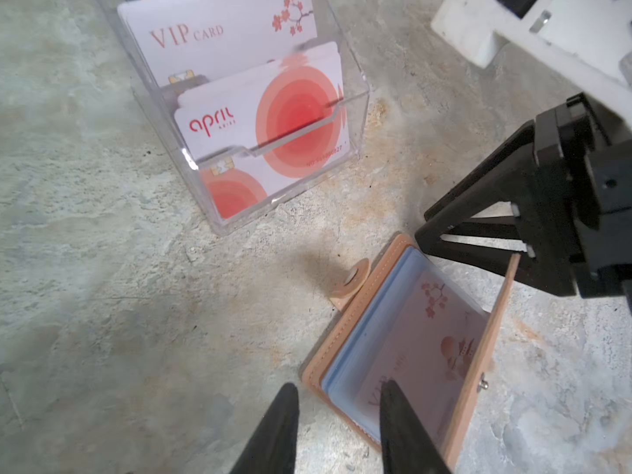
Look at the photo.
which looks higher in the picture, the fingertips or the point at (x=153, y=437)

The fingertips.

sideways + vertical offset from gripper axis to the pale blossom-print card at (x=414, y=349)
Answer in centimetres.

Right: 4.4 cm, down: 5.1 cm.

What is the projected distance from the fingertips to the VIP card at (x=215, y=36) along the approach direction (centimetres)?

9.1 cm.

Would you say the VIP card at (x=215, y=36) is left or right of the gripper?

Left.

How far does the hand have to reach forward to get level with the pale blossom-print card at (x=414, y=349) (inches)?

2.4 in.

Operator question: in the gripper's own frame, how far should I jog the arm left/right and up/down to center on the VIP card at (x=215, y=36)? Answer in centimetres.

Left: 5.6 cm, up: 10.0 cm.

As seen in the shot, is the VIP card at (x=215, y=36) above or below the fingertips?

Above.

